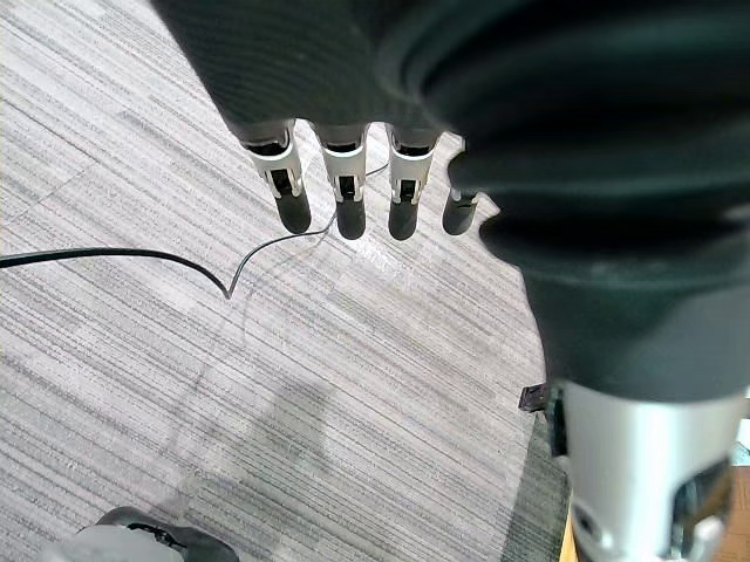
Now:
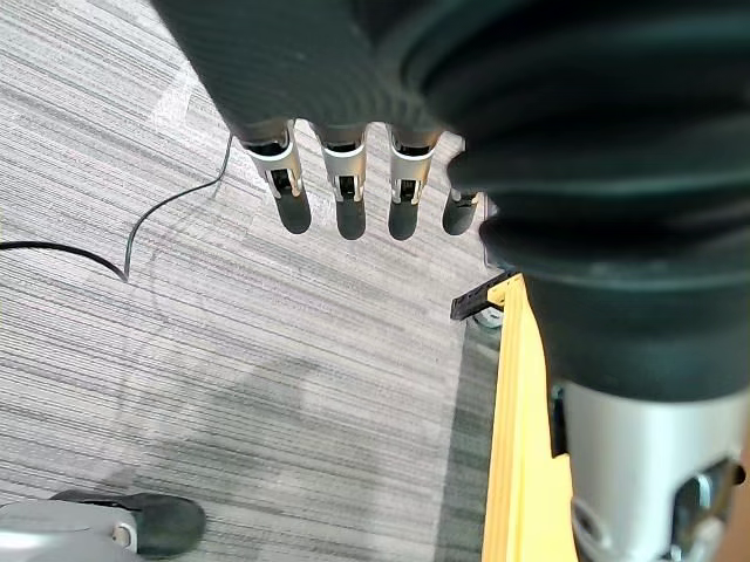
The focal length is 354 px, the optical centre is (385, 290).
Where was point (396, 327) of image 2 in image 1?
[459, 405]
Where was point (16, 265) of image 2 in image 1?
[139, 286]
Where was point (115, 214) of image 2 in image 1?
[228, 256]
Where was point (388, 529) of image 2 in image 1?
out of view
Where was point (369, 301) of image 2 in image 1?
[436, 373]
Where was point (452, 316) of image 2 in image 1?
[521, 406]
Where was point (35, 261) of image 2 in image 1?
[155, 286]
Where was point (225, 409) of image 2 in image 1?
[280, 457]
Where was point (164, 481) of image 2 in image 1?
[211, 520]
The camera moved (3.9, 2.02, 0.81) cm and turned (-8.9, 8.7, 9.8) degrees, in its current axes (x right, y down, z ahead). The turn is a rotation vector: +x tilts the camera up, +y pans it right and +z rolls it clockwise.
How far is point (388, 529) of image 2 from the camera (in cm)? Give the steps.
Same point in image 1: out of view, so can't triangulate
Estimated depth ≈ 58.1 cm
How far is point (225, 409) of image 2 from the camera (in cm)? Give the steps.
Same point in image 1: (280, 457)
Lens distortion: small
With the camera's turn undone = (280, 457) rotated by (8.9, -8.7, -9.8) degrees = (253, 420)
Shift in x = 253 - 225 = 28 px
Pixels from centre = 253 - 385 = -132 px
Depth = (focal length · move right - pixels from centre · move ahead) / shift = (354 · 3.9 - (-132) · 0.81) / 28 = (1380.6 - (-106.92)) / 28 = 1487.52 / 28 = 53.1 cm
